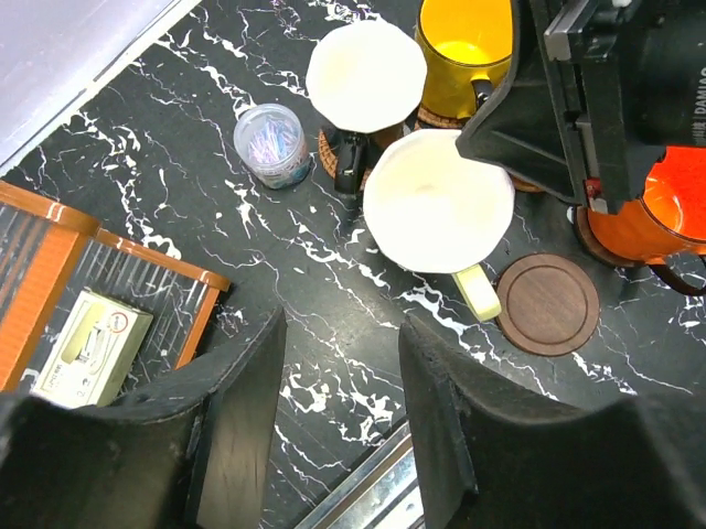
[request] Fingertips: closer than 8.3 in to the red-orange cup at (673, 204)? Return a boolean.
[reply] false
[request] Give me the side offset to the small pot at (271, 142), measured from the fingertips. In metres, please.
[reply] left: 0.062 m
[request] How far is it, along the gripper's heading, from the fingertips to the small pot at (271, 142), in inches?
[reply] around 9.2 in
